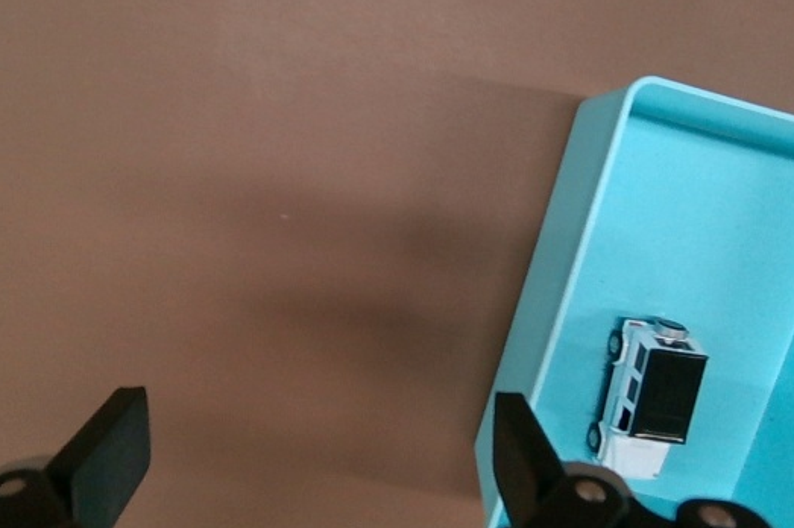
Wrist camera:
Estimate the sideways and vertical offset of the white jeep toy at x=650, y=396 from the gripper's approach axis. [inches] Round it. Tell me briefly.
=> Move 9 inches to the right and 5 inches down.
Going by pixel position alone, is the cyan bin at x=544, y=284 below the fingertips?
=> No.
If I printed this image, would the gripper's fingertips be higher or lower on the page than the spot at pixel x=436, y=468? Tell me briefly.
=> In the image, the gripper's fingertips appear higher than the spot at pixel x=436, y=468.
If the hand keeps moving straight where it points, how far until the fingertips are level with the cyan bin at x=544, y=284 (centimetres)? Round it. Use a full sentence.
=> Only counting the approach direction, the cyan bin at x=544, y=284 is forward of the fingertip plane by 24 centimetres.
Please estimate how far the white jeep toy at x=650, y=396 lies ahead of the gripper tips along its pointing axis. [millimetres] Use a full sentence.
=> In the gripper's forward direction, the gap from the tips to the white jeep toy at x=650, y=396 measures 245 millimetres.
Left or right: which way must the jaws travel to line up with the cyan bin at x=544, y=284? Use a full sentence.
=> To bring the tool in line with the cyan bin at x=544, y=284, nudge it right.
